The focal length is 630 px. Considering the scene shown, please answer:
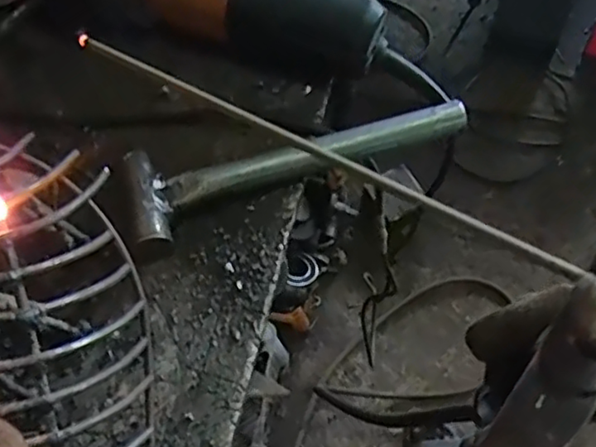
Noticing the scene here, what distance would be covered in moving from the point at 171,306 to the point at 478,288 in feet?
3.258

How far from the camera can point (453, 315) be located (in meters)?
1.302

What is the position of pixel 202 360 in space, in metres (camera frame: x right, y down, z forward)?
(-0.061, 0.087, 0.401)

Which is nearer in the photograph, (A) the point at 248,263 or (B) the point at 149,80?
(A) the point at 248,263

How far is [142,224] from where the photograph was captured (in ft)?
1.353

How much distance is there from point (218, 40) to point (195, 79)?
0.035m

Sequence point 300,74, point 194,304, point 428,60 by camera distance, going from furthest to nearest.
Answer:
point 428,60, point 300,74, point 194,304

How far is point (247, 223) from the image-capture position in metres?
0.437

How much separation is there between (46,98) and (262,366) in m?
0.691

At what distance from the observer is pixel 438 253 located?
134.8 cm

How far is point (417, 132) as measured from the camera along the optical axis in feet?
1.426

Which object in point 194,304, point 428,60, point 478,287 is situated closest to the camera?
point 194,304

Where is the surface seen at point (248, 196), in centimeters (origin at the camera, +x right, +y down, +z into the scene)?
(-3.5, -1.9, 44.6)

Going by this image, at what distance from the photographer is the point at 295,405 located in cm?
124.6

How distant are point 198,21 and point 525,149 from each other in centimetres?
109.7

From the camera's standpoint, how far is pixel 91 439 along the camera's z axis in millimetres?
388

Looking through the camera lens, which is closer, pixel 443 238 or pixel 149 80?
pixel 149 80

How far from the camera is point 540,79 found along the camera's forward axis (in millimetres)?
1482

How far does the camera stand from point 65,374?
1.338ft

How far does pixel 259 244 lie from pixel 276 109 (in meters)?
0.108

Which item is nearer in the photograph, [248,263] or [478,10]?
[248,263]

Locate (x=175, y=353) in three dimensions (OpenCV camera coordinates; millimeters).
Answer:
(-79, 83, 406)

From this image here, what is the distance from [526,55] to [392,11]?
0.343 m
